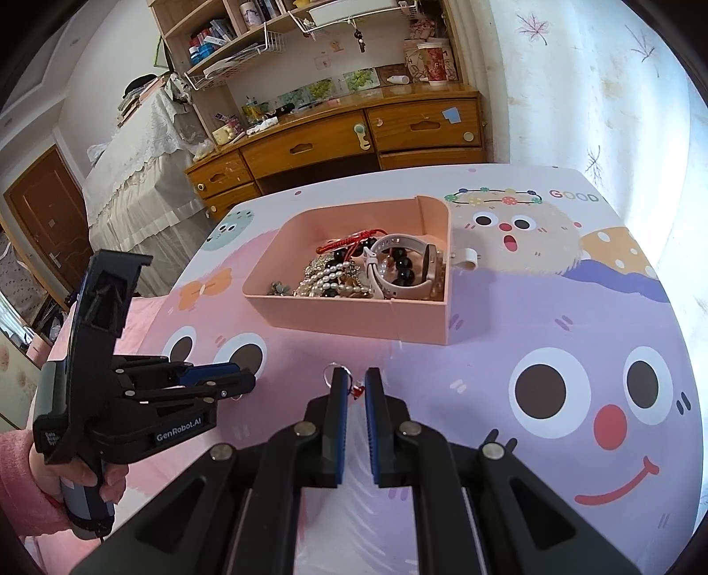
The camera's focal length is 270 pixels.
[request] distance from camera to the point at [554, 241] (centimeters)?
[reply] 21.9 cm.
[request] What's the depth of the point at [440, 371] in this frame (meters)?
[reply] 0.180 m.
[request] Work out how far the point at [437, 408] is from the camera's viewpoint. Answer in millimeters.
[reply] 164 mm.
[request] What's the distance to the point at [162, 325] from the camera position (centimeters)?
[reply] 32.0 cm.
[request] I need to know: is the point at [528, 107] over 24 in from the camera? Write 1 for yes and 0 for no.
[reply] 0
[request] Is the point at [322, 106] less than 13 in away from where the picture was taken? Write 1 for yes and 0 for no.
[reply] 0
